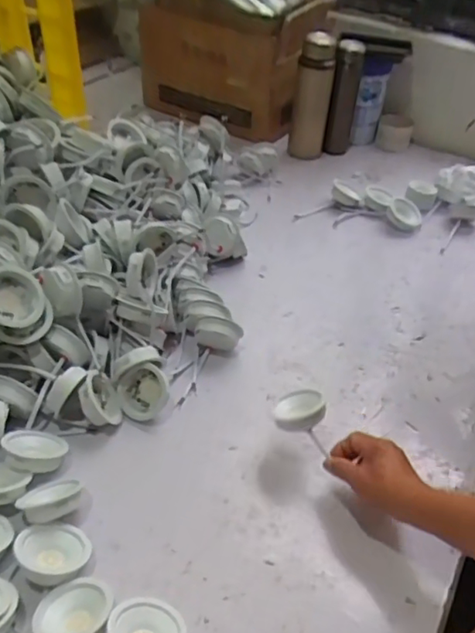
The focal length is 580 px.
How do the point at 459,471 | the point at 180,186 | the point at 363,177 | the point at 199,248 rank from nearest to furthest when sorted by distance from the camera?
1. the point at 459,471
2. the point at 199,248
3. the point at 180,186
4. the point at 363,177

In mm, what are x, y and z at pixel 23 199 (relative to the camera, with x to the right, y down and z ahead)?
(-288, -156, 807)

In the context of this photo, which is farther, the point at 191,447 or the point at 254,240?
the point at 254,240

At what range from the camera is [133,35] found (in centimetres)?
178.7

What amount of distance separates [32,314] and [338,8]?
1127 millimetres

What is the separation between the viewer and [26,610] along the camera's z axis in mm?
534

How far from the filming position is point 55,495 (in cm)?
59.2

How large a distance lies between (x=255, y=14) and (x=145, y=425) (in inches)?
38.38

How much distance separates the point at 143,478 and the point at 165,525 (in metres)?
0.067

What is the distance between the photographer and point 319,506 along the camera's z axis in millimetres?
642

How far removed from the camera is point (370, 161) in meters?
1.330

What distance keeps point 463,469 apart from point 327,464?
0.192m

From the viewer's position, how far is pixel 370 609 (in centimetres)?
55.3

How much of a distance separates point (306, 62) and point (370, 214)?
0.342 meters

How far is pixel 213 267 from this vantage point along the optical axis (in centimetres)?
98.8

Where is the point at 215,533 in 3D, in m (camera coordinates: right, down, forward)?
(-0.024, 0.237, 0.608)

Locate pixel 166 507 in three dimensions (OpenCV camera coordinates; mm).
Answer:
(-79, 215, 631)

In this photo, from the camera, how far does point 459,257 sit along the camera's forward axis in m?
1.076

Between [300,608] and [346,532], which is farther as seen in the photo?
[346,532]

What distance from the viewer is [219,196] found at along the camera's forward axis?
1123 millimetres

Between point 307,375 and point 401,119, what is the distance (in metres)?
0.886

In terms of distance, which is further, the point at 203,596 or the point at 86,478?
the point at 86,478

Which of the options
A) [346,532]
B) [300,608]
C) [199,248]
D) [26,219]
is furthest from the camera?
[199,248]
